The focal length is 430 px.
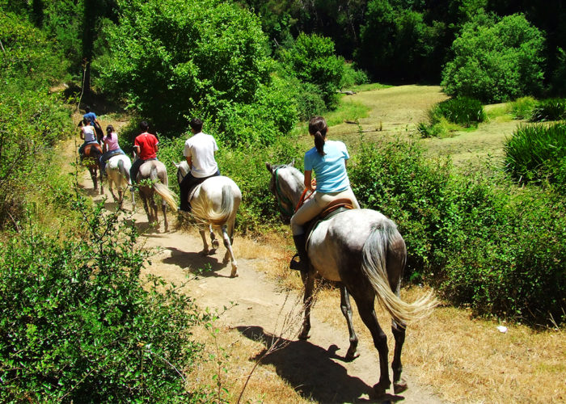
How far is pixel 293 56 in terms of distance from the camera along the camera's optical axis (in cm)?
3659

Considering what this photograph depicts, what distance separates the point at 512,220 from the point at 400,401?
13.7 feet

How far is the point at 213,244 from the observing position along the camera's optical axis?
8781 millimetres

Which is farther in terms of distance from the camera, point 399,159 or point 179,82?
point 179,82

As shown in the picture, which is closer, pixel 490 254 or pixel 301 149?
pixel 490 254

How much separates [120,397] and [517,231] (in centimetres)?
620

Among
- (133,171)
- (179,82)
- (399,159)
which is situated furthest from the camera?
(179,82)

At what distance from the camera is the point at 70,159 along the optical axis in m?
16.8

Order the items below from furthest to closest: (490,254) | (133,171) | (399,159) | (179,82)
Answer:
(179,82) > (133,171) > (399,159) > (490,254)

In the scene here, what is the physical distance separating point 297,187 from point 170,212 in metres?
6.99

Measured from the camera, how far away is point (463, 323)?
6.23m

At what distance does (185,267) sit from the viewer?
332 inches

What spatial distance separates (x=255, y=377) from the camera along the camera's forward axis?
4902mm

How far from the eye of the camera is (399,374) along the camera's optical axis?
4730mm

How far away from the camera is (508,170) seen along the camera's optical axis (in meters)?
11.0

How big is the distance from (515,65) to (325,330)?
30020 millimetres

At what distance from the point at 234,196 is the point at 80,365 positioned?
4840 millimetres

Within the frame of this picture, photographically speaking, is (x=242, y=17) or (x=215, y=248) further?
(x=242, y=17)

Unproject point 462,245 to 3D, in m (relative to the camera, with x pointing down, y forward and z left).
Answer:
(0.72, 7.12, -3.00)

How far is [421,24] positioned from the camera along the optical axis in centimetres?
5488

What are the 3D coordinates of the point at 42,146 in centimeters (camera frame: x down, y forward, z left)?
(-107, 823, 464)

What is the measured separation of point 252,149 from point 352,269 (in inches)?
364

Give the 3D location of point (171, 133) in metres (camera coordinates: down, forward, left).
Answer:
(-2.95, 18.39, 4.83)
